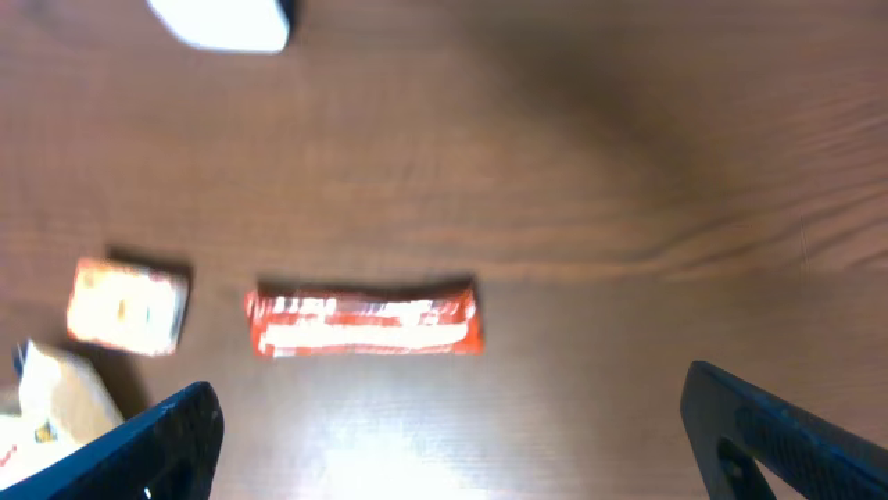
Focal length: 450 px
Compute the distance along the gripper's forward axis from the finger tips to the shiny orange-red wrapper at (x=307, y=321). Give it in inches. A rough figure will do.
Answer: 8 in
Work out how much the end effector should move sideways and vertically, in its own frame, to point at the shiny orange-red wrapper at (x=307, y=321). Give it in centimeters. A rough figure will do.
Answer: 10 cm to the left, 12 cm down
